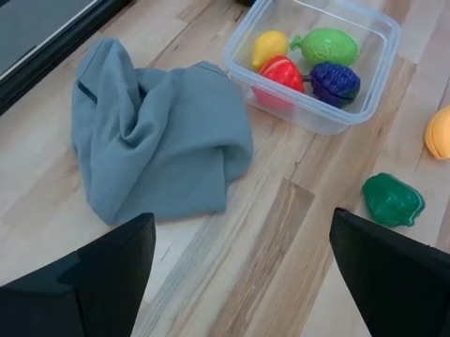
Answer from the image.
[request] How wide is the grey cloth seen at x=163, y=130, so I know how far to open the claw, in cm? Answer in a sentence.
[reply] From the image, the width of the grey cloth seen at x=163, y=130 is estimated at 18.5 cm.
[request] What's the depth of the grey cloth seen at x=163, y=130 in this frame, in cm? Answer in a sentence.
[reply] The grey cloth seen at x=163, y=130 sits 29.1 cm from the camera.
